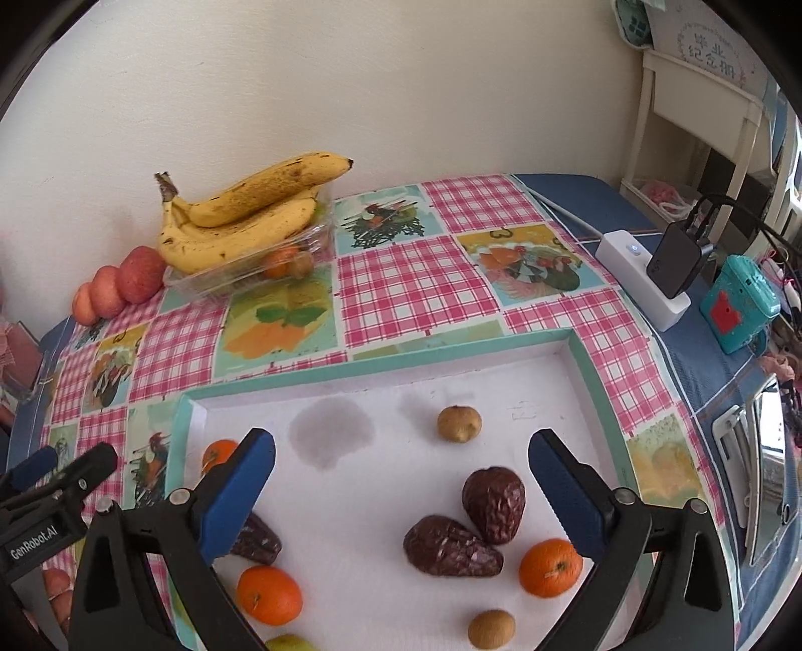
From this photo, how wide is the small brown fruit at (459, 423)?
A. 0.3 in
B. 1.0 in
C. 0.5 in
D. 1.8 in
B
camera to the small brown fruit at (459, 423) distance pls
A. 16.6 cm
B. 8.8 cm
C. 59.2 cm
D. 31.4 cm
A
